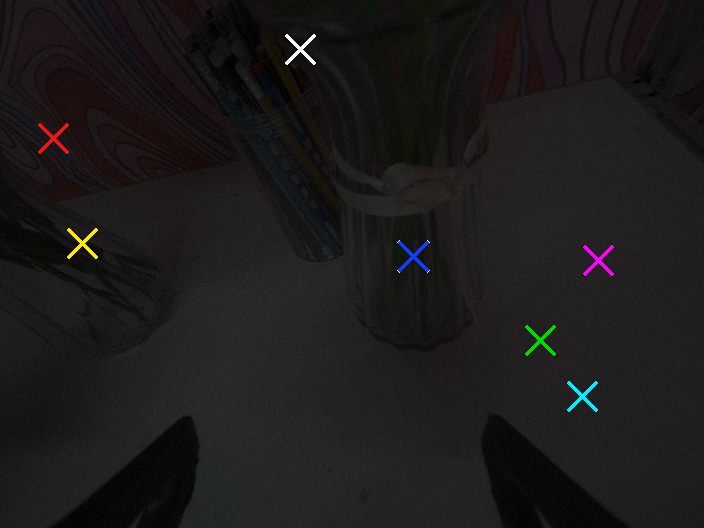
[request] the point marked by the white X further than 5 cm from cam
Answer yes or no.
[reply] Yes.
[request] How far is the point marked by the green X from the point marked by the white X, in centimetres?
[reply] 23.2
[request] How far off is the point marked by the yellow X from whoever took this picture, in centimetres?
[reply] 24.5
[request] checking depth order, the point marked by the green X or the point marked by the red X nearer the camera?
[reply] point marked by the green X
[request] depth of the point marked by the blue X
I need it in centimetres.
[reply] 15.9
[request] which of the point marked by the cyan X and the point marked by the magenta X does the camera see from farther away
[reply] point marked by the magenta X
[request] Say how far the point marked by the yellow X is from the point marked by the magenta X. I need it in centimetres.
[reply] 42.9
